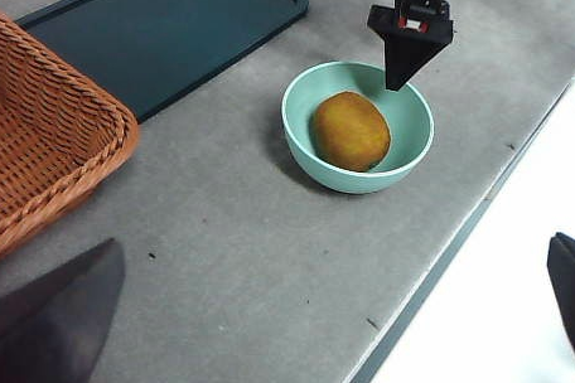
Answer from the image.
check: width of the mint-green bowl < 10 inches?
A. No B. Yes
B
Find the depth of the wicker basket.
A. 16.9 inches B. 8.7 inches
A
